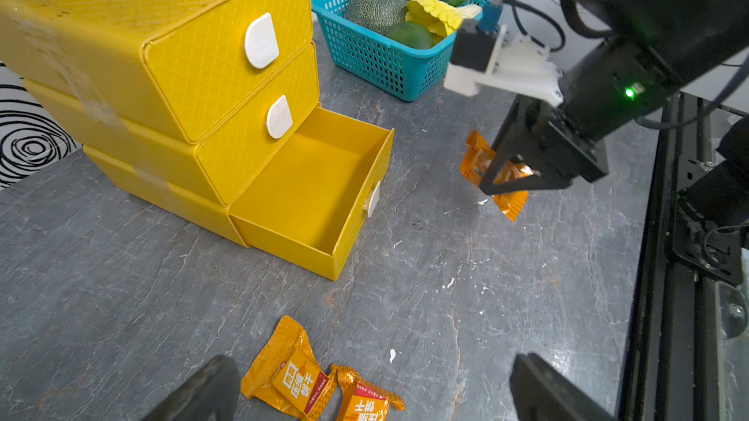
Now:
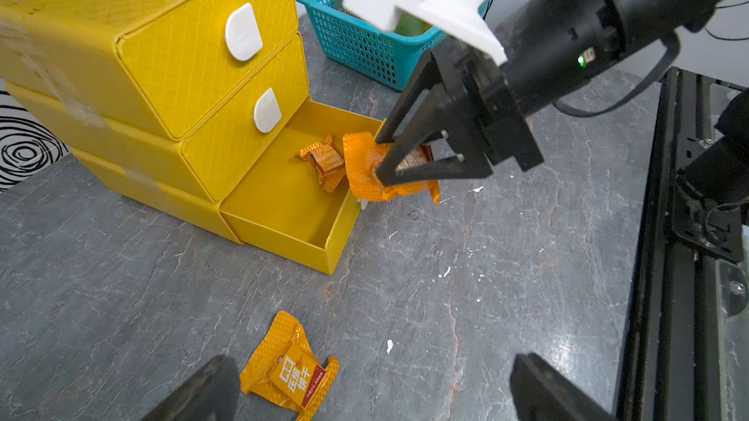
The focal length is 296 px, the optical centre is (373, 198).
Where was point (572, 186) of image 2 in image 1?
[575, 202]
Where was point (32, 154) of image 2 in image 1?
[41, 149]
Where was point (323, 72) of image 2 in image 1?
[332, 80]
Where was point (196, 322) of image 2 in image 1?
[200, 324]
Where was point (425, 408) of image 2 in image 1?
[426, 420]
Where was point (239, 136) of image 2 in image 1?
[251, 141]
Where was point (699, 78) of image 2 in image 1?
[700, 101]
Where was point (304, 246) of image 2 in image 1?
[312, 251]
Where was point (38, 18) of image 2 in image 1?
[66, 21]
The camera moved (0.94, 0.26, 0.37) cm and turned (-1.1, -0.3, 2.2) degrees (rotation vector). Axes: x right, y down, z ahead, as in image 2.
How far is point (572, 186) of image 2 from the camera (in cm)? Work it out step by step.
In image 1: (575, 202)
Lens distortion: small
With the camera's turn undone = (575, 202) rotated by (1.1, 0.3, -2.2) degrees = (577, 189)
Shift in x = 577 − 572 = 5 px, too small to triangulate
Depth by eye ≈ 40.1 cm
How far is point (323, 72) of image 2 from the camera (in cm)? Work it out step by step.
In image 1: (332, 80)
Lens distortion: small
With the camera's turn undone = (332, 80) rotated by (1.1, 0.3, -2.2) degrees = (329, 75)
Shift in x = 329 − 323 = 6 px, too small to triangulate
Depth by eye ≈ 54.8 cm
